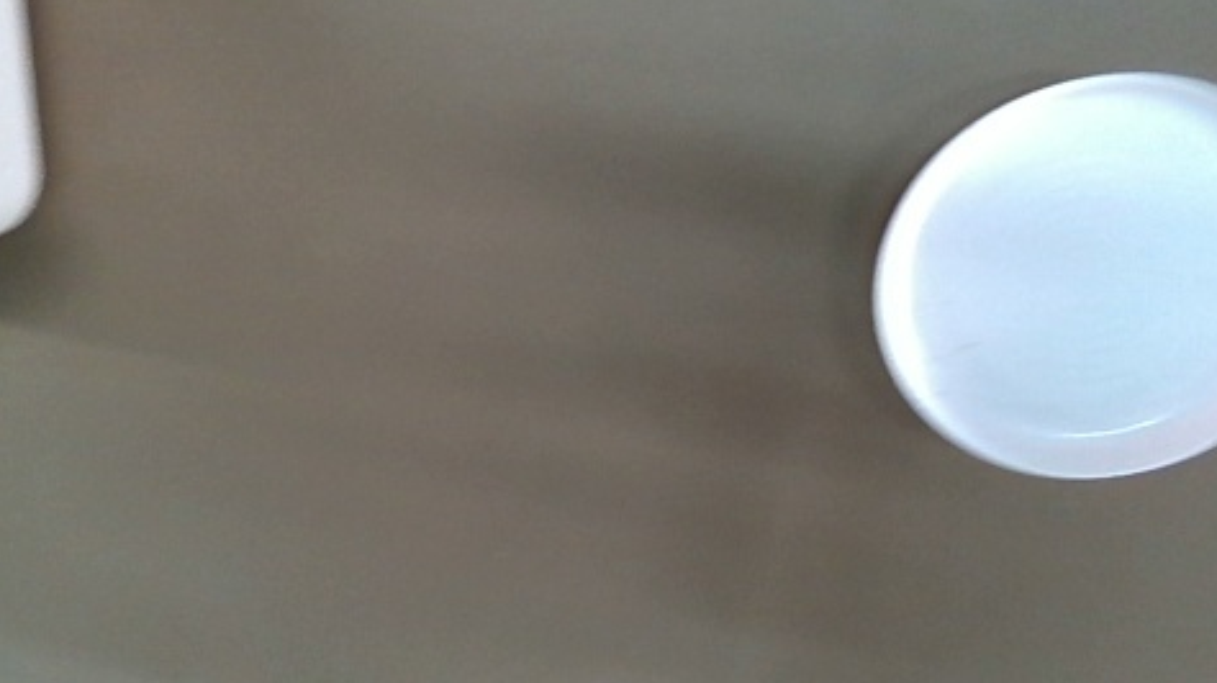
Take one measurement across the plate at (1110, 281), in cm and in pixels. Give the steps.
Real size ≈ 18.2 cm
Opposite edges: (1071, 84), (1148, 469)
Apparent size = √((1148 − 1071)² + (469 − 84)²) = 393 px
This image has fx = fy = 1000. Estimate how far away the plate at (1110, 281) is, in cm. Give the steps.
Distance from the camera = focal length × real size ÷ apparent size = 1000 × 18.2 ÷ 393 = 46.3 cm
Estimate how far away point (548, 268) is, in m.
0.510
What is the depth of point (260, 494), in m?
0.603
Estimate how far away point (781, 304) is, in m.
0.489
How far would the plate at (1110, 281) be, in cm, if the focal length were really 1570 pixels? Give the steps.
Distance from the camera = focal length × real size ÷ apparent size = 1570 × 18.2 ÷ 393 = 72.7 cm
